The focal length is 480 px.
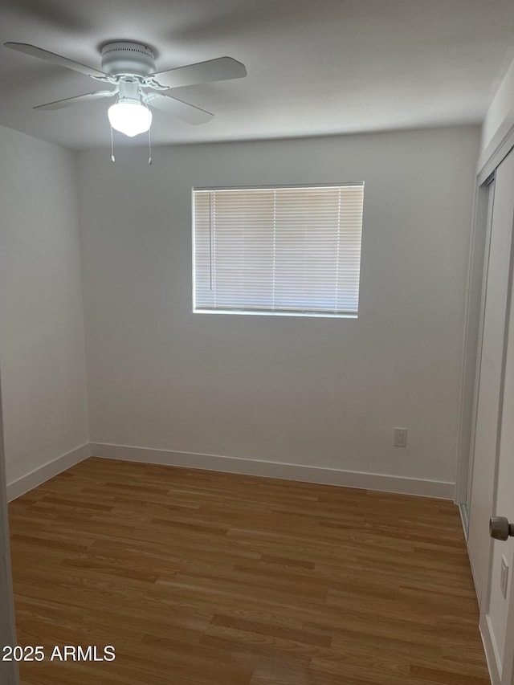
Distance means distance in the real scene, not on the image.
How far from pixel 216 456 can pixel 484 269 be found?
2.37 m

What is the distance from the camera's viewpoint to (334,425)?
3574mm

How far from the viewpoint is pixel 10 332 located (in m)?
3.29

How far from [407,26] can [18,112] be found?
2.22 meters

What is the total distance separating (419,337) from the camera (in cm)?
332

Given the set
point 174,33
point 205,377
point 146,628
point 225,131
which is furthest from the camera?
point 205,377

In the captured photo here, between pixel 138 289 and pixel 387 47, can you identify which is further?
pixel 138 289

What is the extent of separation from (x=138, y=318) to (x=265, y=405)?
1.24 meters

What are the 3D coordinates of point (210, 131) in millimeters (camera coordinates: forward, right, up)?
(3186, -304, 1391)

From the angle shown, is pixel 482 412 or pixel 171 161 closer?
pixel 482 412

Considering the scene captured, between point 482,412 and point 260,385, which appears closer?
point 482,412

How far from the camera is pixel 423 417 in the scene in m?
3.39

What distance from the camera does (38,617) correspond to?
2199mm

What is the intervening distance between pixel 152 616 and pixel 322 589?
0.82 meters

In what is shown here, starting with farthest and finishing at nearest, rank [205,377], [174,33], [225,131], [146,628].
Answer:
1. [205,377]
2. [225,131]
3. [146,628]
4. [174,33]

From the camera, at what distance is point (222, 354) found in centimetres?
377

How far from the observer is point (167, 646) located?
2037mm

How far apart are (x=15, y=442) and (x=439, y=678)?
2879 millimetres

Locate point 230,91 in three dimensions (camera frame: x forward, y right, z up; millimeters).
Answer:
(2418, -130, 1252)

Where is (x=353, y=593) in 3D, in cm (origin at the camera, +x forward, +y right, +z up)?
(238, 48, -123)

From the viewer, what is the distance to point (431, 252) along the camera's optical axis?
10.6 feet

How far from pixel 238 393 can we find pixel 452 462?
1.62 m

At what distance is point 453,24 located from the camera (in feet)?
5.69
